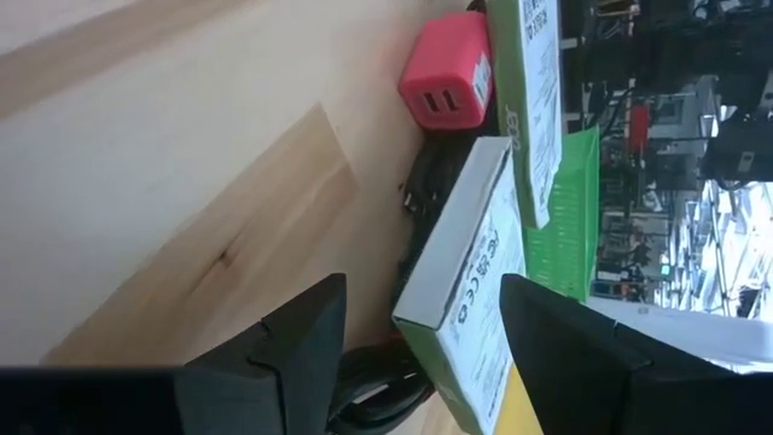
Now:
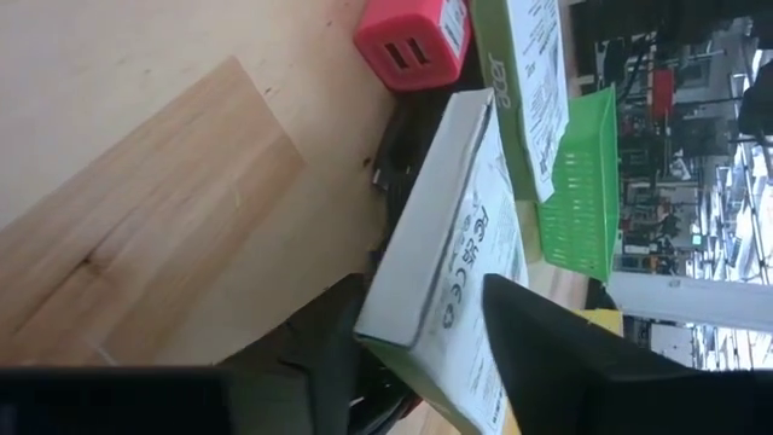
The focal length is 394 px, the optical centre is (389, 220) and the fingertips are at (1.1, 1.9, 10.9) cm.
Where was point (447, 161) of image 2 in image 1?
[470, 192]
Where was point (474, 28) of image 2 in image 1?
[495, 85]
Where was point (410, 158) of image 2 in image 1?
[436, 186]
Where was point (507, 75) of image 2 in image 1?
[520, 124]
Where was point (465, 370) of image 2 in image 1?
[471, 362]
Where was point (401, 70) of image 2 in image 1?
[433, 113]
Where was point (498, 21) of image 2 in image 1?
[516, 82]
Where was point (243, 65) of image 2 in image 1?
[324, 108]
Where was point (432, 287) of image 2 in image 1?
[455, 287]
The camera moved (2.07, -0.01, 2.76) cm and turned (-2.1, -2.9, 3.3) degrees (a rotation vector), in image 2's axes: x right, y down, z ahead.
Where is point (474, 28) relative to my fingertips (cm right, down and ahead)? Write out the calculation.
Match in image 1: (495, 85)
Lens distortion: small
Corrected for the turn = (495, 85) rotated by (2.1, 2.9, -3.3) degrees = (510, 60)
Parallax in x = 510 - 474 = 36 px
Pixels from centre = 510 - 389 = 121 px
Depth = (focal length · move right - pixels from centre · move ahead) / parallax = (394 · 2.07 - 121 · 2.76) / 36 = (815.58 - 333.96) / 36 = 481.62 / 36 = 13.4 cm
Right of the camera = (x - centre x) · depth / focal length = (474 - 389) · 13.4 / 394 = 2.9 cm
Down from the camera = (y - centre y) · depth / focal length = (28 - 220) · 13.4 / 394 = -6.5 cm
From the fingertips = (right, down, depth) - fingertips = (2.9, -6.5, 13.4) - (1.1, 1.9, 10.9) = (1.8, -8.4, 2.5) cm
Would the fingertips close on that exact spot? no
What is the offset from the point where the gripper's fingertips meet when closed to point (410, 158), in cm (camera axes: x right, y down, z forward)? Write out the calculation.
Match in image 1: (436, 186)
Lens distortion: small
Corrected for the turn = (436, 186) rotated by (2.1, 2.9, -3.3) degrees = (454, 168)
Parallax in x = 454 - 410 = 44 px
Pixels from centre = 454 - 389 = 65 px
Depth = (focal length · move right - pixels from centre · move ahead) / parallax = (394 · 2.07 - 65 · 2.76) / 44 = (815.58 - 179.4) / 44 = 636.18 / 44 = 14.5 cm
Right of the camera = (x - centre x) · depth / focal length = (410 - 389) · 14.5 / 394 = 0.8 cm
Down from the camera = (y - centre y) · depth / focal length = (158 - 220) · 14.5 / 394 = -2.3 cm
From the fingertips = (right, down, depth) - fingertips = (0.8, -2.3, 14.5) - (1.1, 1.9, 10.9) = (-0.3, -4.2, 3.6) cm
Would the fingertips close on that exact spot? no
